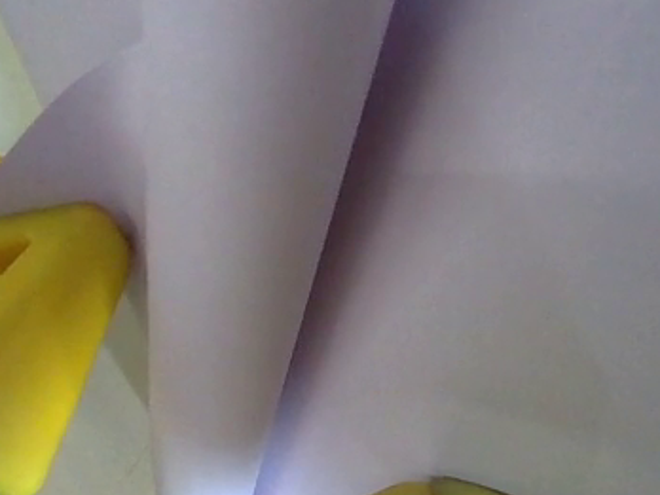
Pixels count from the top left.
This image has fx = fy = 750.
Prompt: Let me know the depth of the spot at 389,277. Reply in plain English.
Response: Maybe 3.2 inches.

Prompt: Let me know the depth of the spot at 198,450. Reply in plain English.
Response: Maybe 4.2 inches.

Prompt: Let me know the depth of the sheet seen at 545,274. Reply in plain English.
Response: Maybe 2.6 inches.

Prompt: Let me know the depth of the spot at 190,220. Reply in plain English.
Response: Maybe 3.2 inches.

